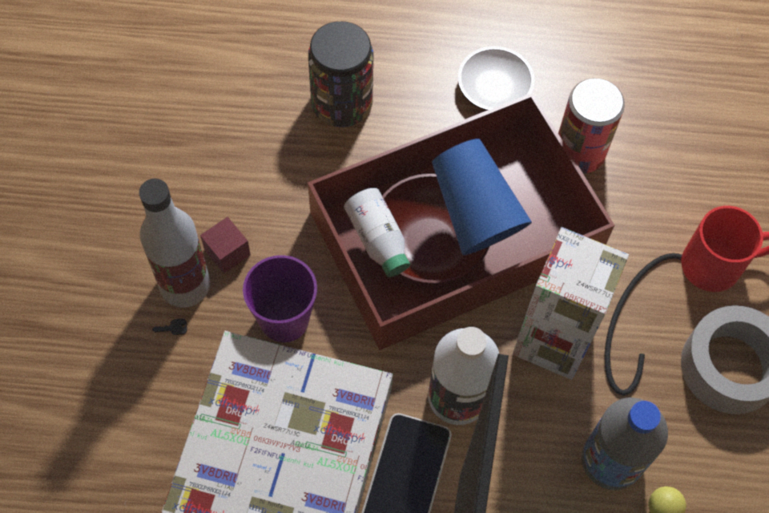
> Give me the depth of the point at column 306, row 391. Report lengths in metres. Digits only.
1.26
> How far are the point at column 379, row 273 and the bottle @ column 378, row 231 from each other? Report lengths in metres. Digits only.
0.09
> distance camera the bottle @ column 378, row 231
Report lengths in metres. Digits only.
1.31
> How far does the point at column 223, row 338 lie from the point of view of this shot? Report lengths in metres. Digits only.
1.29
> Camera-to-jar @ column 340, row 74 range? Report lengths in metres. Digits only.
1.36
> Range to the cup @ column 477, row 197? Report lengths in metres. Digits only.
1.28
